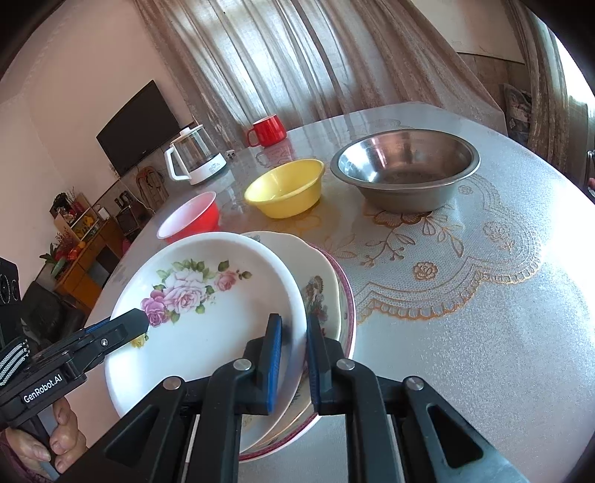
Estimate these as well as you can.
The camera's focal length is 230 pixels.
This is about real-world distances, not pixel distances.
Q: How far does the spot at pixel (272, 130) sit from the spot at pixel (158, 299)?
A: Roughly 611 millimetres.
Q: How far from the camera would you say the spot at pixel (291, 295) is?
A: Maybe 118 millimetres.
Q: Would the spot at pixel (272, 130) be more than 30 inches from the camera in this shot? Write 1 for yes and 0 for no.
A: 0
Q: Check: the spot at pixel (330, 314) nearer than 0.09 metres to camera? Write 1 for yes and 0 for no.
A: 0
